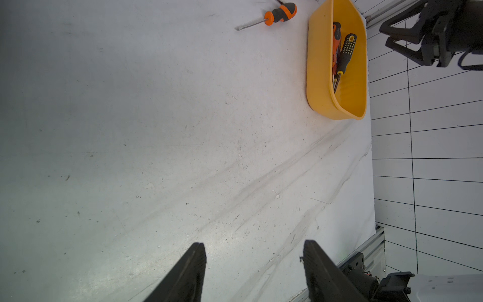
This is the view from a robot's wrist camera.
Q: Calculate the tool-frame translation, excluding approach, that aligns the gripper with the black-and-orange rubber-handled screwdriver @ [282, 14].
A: right: 62 millimeters / up: 156 millimeters
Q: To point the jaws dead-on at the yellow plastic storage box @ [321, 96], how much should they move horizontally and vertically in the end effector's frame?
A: right: 143 millimeters / up: 28 millimeters
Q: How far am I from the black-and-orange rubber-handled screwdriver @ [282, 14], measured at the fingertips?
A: around 355 millimeters
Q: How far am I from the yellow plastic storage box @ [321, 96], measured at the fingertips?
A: around 315 millimeters
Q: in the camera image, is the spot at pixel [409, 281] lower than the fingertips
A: yes
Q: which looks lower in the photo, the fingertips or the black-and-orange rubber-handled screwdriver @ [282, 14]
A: the fingertips
